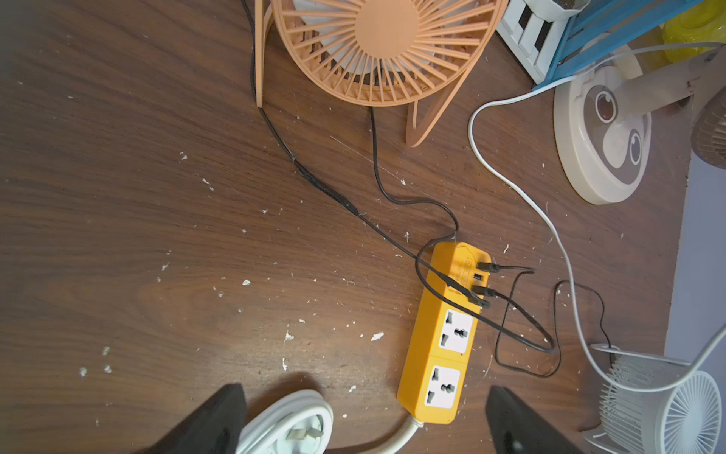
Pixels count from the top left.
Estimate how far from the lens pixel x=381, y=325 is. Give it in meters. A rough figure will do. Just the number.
0.25
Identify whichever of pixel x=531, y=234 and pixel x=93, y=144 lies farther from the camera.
pixel x=531, y=234
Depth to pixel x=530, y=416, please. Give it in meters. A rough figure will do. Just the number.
0.07
